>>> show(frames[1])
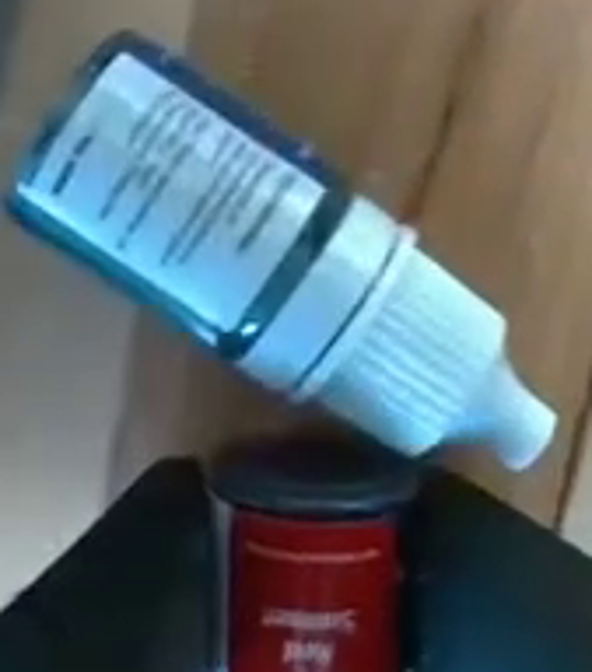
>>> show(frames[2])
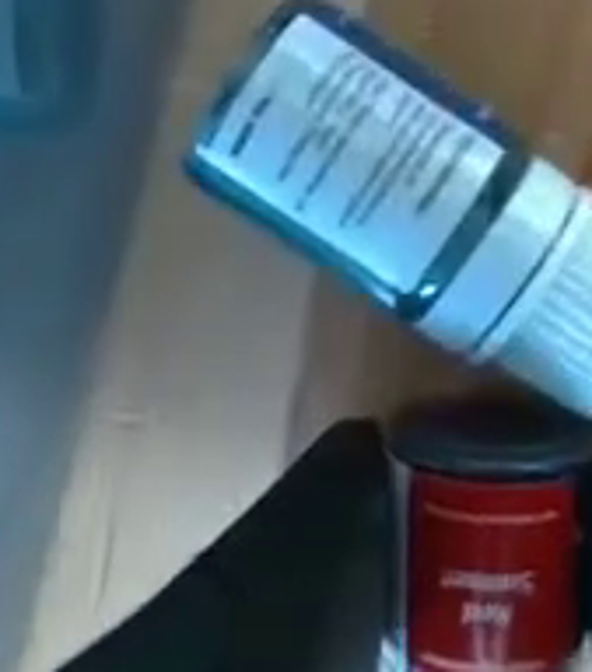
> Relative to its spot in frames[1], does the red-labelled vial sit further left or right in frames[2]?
right
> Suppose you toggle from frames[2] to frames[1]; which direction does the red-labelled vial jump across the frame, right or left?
left
